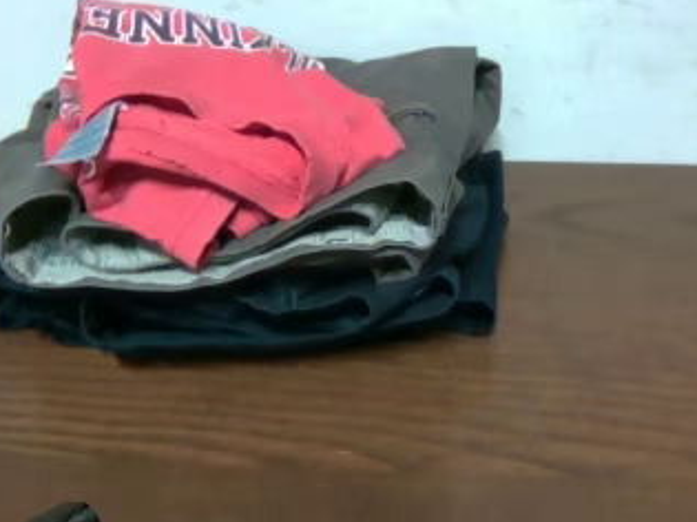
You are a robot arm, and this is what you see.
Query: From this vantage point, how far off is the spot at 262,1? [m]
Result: 0.571m
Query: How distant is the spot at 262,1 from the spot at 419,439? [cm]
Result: 38.1cm
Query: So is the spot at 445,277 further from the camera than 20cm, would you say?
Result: yes
